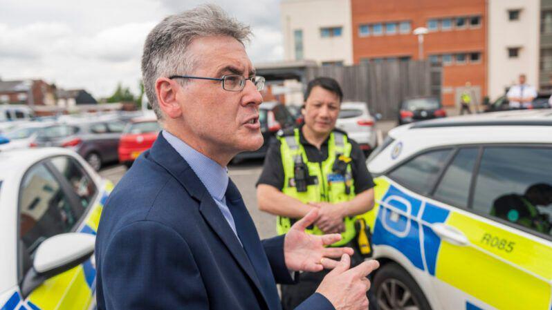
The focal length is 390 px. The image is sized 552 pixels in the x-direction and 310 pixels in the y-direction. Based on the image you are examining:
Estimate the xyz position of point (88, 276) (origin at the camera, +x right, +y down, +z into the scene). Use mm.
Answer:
(-995, 645, 2078)

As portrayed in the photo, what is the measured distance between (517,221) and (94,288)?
7.36 ft

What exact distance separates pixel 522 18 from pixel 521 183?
39.7 metres

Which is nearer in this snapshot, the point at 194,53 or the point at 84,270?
the point at 194,53

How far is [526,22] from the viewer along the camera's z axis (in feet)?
112

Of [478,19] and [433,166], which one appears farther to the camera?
[478,19]

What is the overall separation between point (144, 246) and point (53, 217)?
69.9 inches

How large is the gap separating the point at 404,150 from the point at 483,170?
63 centimetres

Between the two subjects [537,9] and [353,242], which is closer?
[353,242]

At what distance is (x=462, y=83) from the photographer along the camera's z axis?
36.3 metres

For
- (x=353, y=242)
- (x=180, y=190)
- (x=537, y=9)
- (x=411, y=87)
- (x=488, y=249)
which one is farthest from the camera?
(x=537, y=9)

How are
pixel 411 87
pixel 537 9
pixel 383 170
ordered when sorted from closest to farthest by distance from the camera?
pixel 383 170
pixel 411 87
pixel 537 9

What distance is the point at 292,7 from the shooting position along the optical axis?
37594 mm

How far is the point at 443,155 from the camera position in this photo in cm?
244

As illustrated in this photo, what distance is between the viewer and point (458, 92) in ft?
113

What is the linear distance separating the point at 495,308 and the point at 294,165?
1.25m

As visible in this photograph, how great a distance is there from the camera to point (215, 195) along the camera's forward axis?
48.3 inches

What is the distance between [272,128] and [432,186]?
309 inches

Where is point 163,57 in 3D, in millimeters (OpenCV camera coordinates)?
(-342, -297, 1194)

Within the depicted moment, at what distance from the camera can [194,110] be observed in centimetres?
118

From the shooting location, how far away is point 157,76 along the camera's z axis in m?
1.22

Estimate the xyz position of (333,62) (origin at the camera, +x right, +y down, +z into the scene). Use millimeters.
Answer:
(5535, -8991, 38031)

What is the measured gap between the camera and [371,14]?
3725 centimetres
